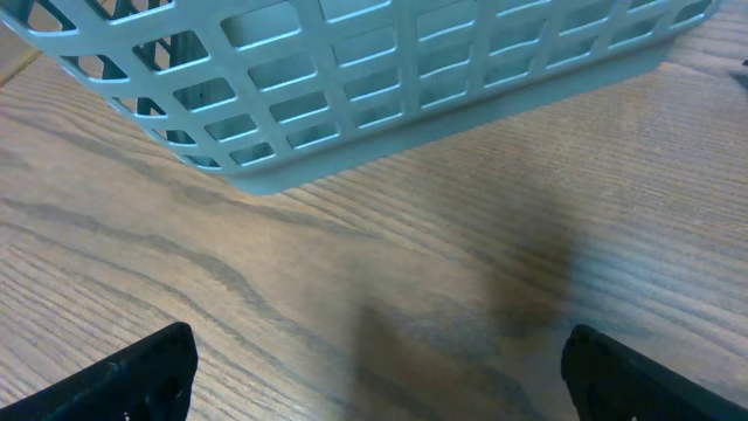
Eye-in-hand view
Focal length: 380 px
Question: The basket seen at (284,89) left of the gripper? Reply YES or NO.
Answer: YES.

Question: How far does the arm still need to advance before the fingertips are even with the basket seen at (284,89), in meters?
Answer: 0.097 meters.

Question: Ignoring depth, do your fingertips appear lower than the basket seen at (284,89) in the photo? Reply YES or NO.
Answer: YES.

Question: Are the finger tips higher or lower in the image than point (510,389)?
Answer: Higher.

